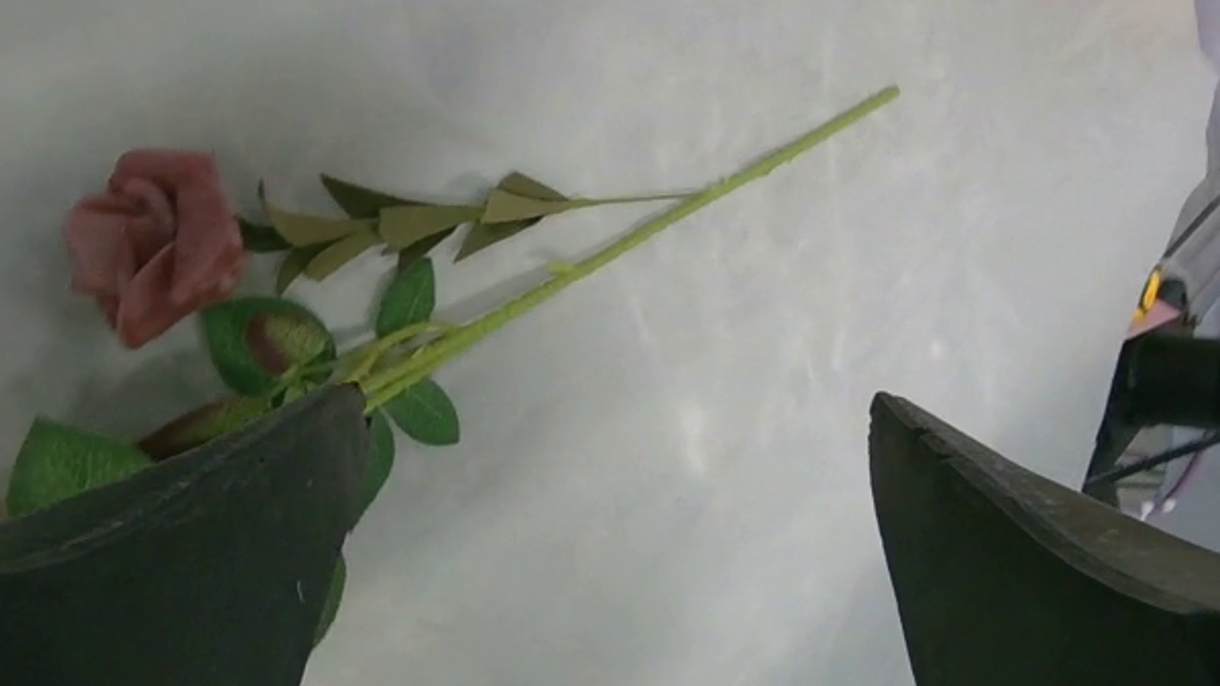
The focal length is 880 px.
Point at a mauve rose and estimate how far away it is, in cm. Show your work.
Location: (157, 249)
Edge pixels: (73, 283), (227, 197)
Span in the image = √((227 - 73)² + (283 - 197)²) = 176 px
Real span ≈ 4.4 cm
Distance = focal length · real span / span in the image = 880 · 4.4 / 176 = 22.0 cm
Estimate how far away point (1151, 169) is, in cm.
54.0
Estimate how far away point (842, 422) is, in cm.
42.7
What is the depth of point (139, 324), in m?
0.218
